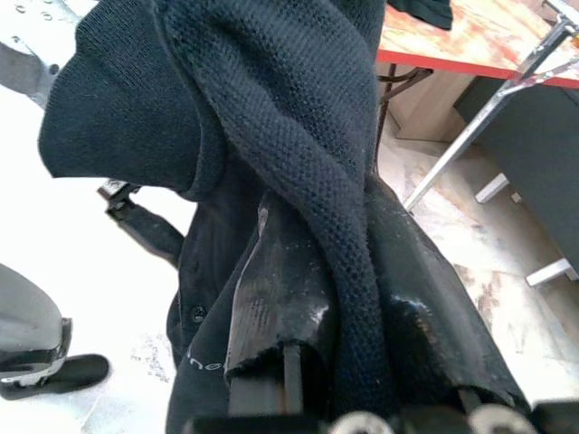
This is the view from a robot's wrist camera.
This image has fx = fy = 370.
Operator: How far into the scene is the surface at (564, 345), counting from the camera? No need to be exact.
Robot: 1214 mm
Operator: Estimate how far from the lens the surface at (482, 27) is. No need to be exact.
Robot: 737 mm
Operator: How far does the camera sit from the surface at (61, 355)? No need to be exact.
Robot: 499 mm
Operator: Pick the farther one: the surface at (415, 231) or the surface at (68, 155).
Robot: the surface at (68, 155)
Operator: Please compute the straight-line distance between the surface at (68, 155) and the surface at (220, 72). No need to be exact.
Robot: 91 mm
